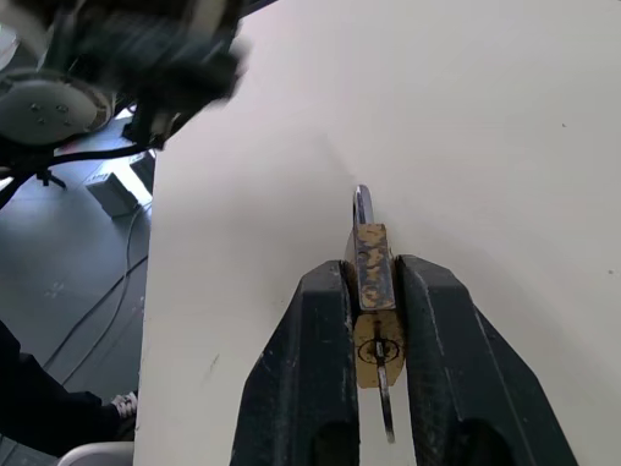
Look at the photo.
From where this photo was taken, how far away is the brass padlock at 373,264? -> 8.9 centimetres
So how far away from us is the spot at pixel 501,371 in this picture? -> 6.5 centimetres
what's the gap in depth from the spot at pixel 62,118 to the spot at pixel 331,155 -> 8.6 centimetres
